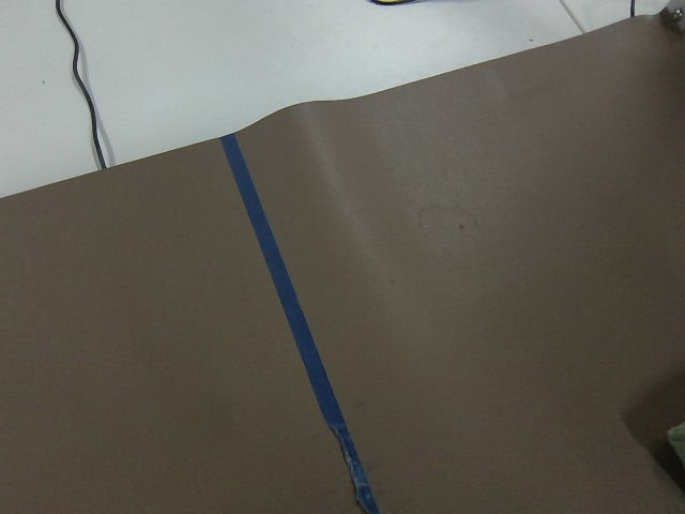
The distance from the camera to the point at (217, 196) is 0.318 m.
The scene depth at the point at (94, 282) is 0.292 m.
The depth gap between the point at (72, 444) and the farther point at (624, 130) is 0.101 m.
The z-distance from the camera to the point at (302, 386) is 0.280 m.
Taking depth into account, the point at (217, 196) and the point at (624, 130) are 0.293 m apart.
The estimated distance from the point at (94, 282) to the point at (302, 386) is 0.136 m.
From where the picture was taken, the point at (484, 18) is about 0.535 m away.
